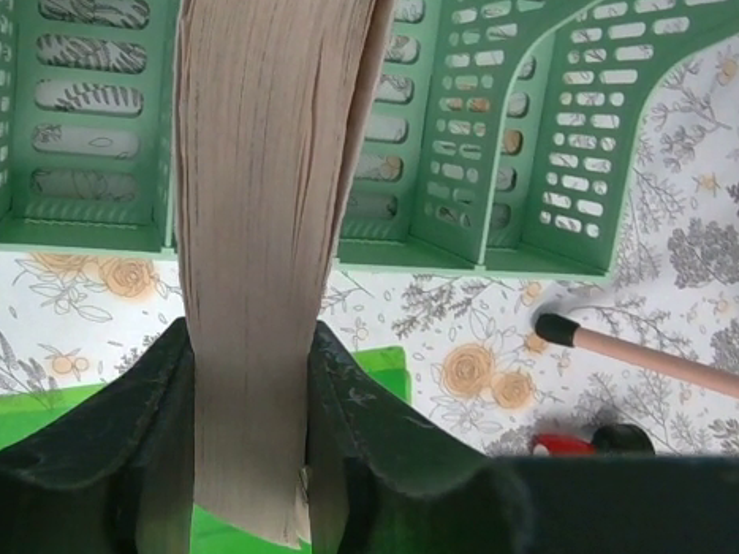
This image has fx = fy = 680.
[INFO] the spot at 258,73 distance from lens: 98 millimeters
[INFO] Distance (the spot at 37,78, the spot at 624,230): 396 millimeters
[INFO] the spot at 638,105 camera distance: 374 millimeters
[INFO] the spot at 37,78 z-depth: 333 millimeters
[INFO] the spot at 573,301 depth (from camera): 505 millimeters
